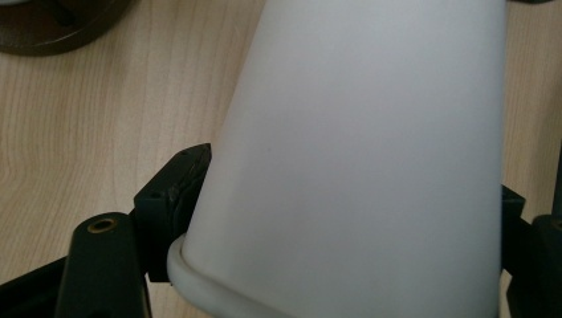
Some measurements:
[INFO] est. distance the point at (125,176) to the point at (204,24) (millimeters): 90
[INFO] est. distance the point at (183,68) to the point at (94,269) (millimeters): 123
[INFO] est. distance the point at (89,113) to the point at (284,217) (millimeters): 135
[INFO] closer: the point at (94,269) or the point at (65,58): point at (94,269)
